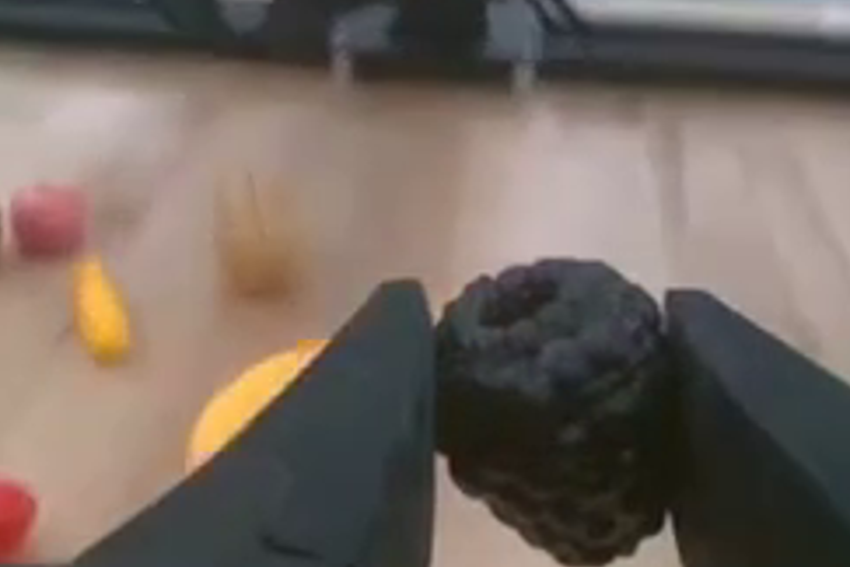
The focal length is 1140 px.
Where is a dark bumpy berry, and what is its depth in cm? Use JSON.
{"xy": [550, 407], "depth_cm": 9.4}
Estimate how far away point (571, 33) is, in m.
0.712
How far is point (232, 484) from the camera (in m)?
0.067
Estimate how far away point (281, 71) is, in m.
0.700
